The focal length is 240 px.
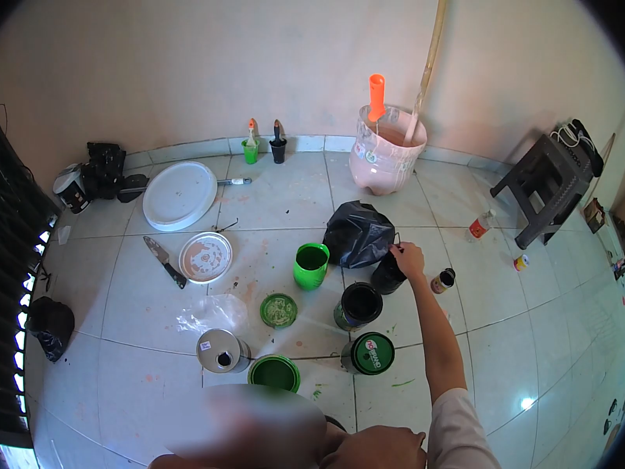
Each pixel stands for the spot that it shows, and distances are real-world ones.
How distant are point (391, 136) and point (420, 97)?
0.227 metres

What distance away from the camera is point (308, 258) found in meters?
0.567

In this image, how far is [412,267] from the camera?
1.663 feet

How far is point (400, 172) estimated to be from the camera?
0.750m

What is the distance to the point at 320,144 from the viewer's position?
0.955 meters

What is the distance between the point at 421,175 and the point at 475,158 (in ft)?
1.269

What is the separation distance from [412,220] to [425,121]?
0.424 meters

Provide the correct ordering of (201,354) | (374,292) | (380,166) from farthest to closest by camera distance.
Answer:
1. (380,166)
2. (374,292)
3. (201,354)

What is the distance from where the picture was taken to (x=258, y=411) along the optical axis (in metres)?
0.422

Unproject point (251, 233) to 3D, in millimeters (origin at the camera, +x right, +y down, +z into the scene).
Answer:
(-194, -4, 751)

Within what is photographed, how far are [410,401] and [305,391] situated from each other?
0.959 feet

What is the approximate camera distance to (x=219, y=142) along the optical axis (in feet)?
2.967

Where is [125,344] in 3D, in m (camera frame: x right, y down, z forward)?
(-0.558, 0.326, 0.499)

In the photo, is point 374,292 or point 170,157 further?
point 170,157

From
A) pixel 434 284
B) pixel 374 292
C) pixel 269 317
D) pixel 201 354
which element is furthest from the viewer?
pixel 434 284

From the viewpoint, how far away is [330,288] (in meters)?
0.679

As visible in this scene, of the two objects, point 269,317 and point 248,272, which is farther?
point 248,272

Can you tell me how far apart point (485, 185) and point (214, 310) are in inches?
51.51

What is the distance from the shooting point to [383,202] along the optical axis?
0.876 m

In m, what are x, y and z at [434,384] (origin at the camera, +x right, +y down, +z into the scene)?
(0.195, 0.231, 0.288)

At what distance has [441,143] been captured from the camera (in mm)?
906

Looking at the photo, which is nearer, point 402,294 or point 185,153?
point 402,294

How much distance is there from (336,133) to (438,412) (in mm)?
942
